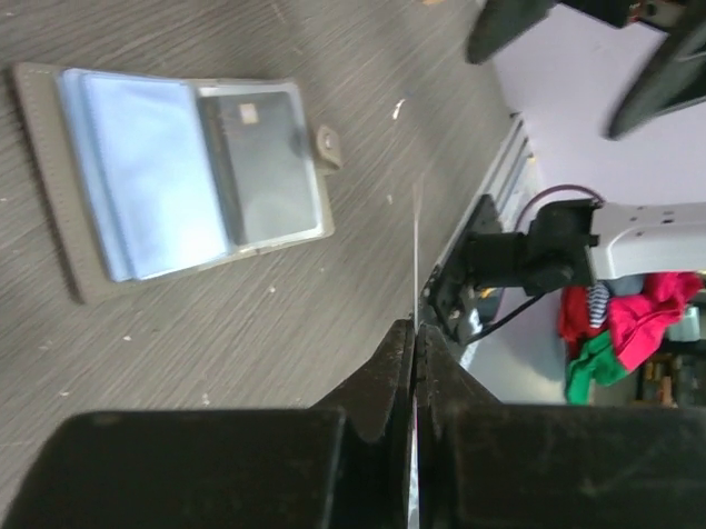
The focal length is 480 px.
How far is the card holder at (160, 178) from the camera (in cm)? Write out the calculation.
True span ≈ 14.2 cm
Opposite edges: (44, 186), (304, 112)
Span in pixels = √((304 − 44)² + (186 − 112)²) = 270 px
Depth = focal length × true span ÷ span in pixels = 480 × 14.2 ÷ 270 = 25.2 cm
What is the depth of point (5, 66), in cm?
19.7
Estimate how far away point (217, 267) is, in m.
0.279
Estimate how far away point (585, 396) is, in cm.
92.1
